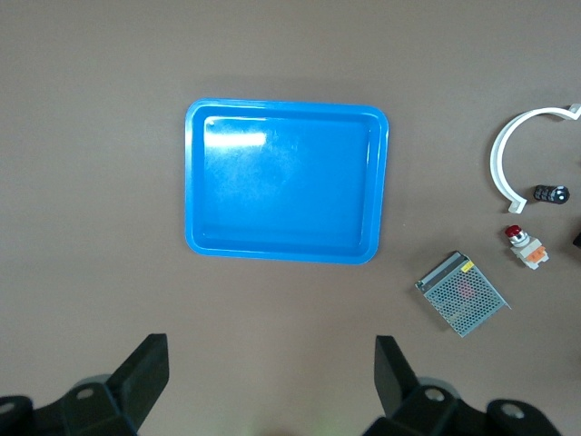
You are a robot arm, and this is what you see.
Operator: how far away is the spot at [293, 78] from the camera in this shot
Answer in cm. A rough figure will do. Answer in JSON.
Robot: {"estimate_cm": 59}
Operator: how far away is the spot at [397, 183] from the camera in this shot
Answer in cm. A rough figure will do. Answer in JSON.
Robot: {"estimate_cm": 61}
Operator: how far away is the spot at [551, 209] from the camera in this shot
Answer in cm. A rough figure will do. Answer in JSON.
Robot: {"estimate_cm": 62}
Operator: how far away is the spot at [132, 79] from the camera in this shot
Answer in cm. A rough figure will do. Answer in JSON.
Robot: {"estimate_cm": 59}
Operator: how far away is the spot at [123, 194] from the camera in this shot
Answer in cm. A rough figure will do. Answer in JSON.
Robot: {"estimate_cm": 63}
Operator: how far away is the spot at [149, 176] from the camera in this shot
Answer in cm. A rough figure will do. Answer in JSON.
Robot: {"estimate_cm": 62}
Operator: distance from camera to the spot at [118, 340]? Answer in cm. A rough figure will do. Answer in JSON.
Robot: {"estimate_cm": 68}
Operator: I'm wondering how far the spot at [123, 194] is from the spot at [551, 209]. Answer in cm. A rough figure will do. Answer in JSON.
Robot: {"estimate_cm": 76}
